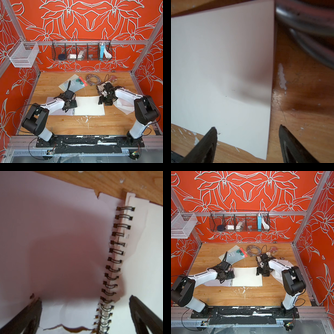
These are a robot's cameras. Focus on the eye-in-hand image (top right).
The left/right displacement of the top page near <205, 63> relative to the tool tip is five centimetres to the left.
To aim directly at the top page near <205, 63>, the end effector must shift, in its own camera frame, up.
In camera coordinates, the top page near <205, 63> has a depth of eleven centimetres.
